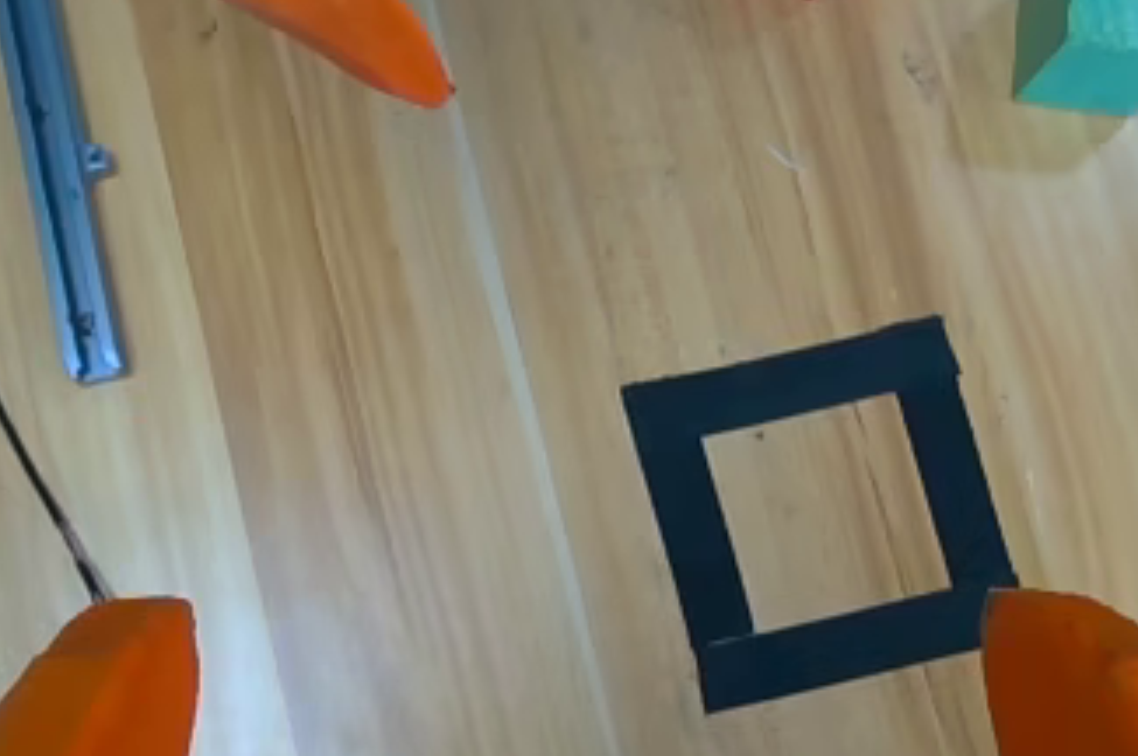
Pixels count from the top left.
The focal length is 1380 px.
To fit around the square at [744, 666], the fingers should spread 100 mm.
